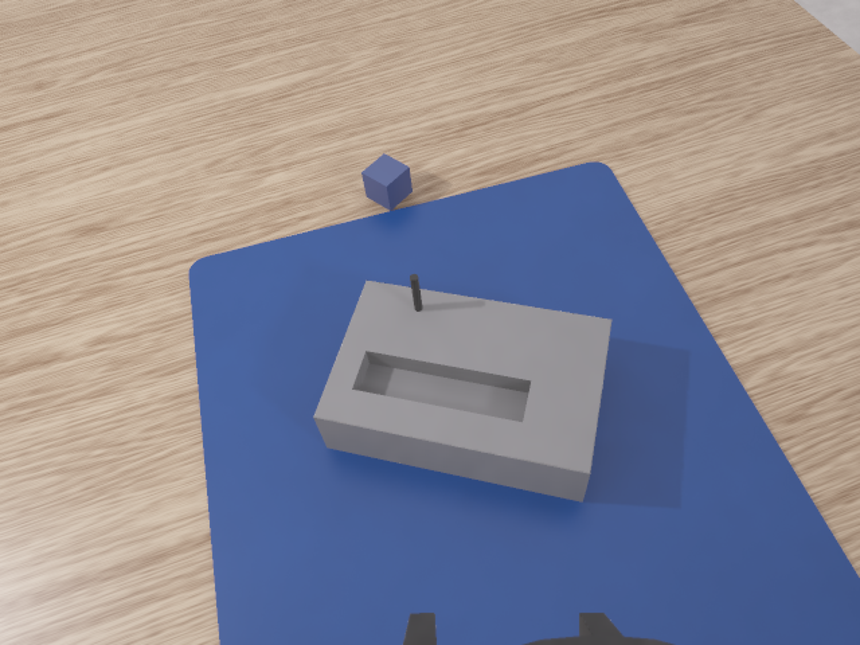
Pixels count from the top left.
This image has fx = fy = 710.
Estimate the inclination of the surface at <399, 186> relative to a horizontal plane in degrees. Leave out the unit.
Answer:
89
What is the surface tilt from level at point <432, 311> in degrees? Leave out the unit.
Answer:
0
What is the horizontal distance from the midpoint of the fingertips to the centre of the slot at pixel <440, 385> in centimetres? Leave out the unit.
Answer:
15.4
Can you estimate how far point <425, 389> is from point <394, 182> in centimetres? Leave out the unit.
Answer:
15.9
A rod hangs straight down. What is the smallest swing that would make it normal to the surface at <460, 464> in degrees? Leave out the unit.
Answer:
90
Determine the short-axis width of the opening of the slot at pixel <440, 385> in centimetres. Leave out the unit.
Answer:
2.4
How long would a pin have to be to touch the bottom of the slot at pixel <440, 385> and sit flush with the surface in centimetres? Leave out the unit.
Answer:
1.3
